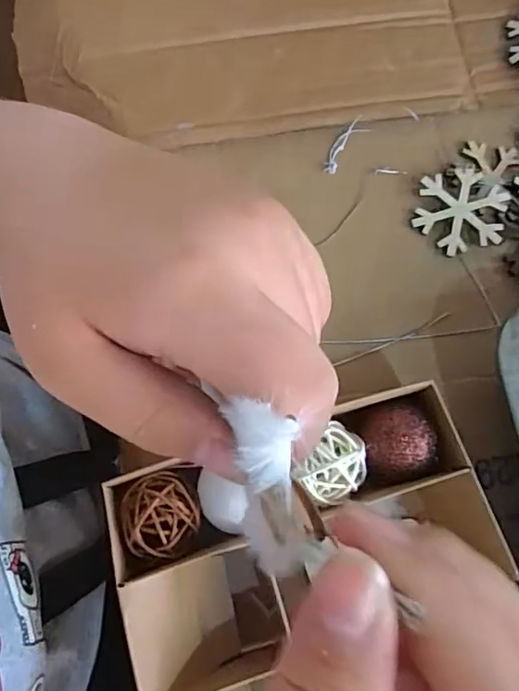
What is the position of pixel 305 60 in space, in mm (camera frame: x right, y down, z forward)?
(30, -185, 339)

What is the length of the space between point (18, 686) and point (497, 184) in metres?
0.352

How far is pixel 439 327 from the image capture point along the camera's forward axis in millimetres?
316

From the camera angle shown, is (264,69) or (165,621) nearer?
(165,621)

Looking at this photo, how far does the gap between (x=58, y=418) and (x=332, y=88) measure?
292 mm

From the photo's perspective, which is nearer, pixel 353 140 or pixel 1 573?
pixel 1 573

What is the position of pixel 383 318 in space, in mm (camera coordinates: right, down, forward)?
(71, -17, 318)

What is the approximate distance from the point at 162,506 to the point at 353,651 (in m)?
0.163

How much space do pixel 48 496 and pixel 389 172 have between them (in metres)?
0.288

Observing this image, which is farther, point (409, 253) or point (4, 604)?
point (409, 253)

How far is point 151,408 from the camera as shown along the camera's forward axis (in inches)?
5.14

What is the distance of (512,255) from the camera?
12.84 inches

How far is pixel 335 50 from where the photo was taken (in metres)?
0.342

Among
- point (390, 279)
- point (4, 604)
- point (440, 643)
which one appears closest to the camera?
point (440, 643)

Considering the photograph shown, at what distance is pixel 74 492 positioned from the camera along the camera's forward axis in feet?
1.147

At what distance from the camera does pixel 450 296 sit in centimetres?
32.2

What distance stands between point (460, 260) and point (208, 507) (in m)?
0.202

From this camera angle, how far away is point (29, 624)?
24.2 centimetres

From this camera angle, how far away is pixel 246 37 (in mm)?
341

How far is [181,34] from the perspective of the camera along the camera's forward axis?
0.335 m

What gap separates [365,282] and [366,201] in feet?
0.177

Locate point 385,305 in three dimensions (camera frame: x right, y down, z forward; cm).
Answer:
(7.3, -2.5, 31.9)

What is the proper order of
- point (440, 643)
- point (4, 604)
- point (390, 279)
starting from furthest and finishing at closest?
point (390, 279) → point (4, 604) → point (440, 643)
